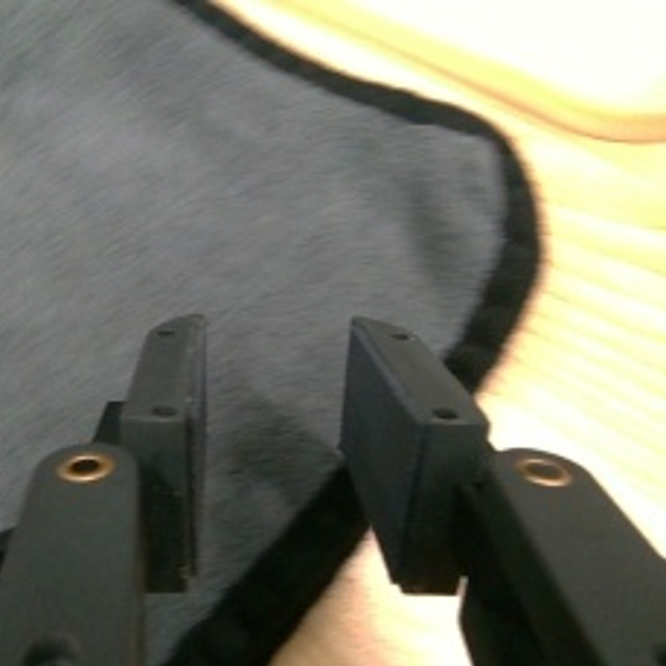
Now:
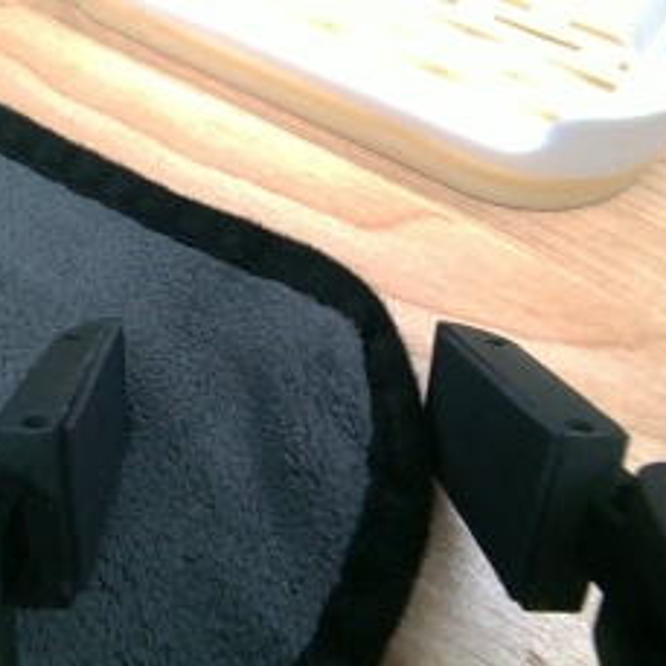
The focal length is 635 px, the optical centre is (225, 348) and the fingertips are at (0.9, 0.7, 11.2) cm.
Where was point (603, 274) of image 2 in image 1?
out of view
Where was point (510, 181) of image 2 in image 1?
[598, 114]
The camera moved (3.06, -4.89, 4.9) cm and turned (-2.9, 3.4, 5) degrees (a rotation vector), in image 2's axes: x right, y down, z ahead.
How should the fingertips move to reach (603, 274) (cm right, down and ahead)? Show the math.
Same point in image 1: out of view, so can't triangulate
Estimated depth ≈ 13.0 cm
Right of the camera = (x - centre x) × depth / focal length = (603 - 225) × 13.0 / 635 = 7.7 cm
Down from the camera = (y - centre y) × depth / focal length = (274 - 348) × 13.0 / 635 = -1.5 cm
Offset = (right, down, depth) - fingertips = (7.7, -1.5, 13.0) - (0.9, 0.7, 11.2) = (6.8, -2.2, 1.8) cm
Between the fingers? no
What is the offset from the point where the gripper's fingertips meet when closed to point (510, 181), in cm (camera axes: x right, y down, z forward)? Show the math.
Same point in image 1: (598, 114)
Lens distortion: small
Corrected for the turn = (598, 114) rotated by (2.9, -3.4, -5) degrees = (534, 55)
Parallax in y = 55 - 181 = -126 px
Pixels from centre = 55 - 348 = -293 px
Depth = (focal length × move down - pixels from centre × move ahead) / parallax = (635 × (-4.89) - (-293) × 4.9) / (-126) = (-3105.15 - (-1435.7)) / (-126) = -1669.45 / (-126) = 13.2 cm
Right of the camera = (x - centre x) × depth / focal length = (510 - 225) × 13.2 / 635 = 5.9 cm
Down from the camera = (y - centre y) × depth / focal length = (181 - 348) × 13.2 / 635 = -3.5 cm
Offset = (right, down, depth) - fingertips = (5.9, -3.5, 13.2) - (0.9, 0.7, 11.2) = (5.0, -4.2, 2.0) cm
Between the fingers? no
